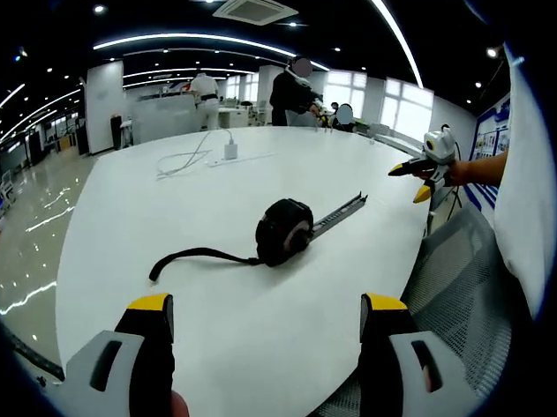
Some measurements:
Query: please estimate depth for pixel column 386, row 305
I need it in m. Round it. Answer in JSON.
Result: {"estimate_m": 0.08}
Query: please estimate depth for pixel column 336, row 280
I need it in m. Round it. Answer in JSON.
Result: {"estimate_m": 0.25}
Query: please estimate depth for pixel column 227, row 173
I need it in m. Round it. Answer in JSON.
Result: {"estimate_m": 0.51}
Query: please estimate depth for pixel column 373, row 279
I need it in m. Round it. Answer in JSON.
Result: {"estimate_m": 0.25}
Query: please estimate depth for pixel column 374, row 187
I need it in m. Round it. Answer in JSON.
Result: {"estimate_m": 0.57}
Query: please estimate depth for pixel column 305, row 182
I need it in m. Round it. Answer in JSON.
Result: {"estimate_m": 0.52}
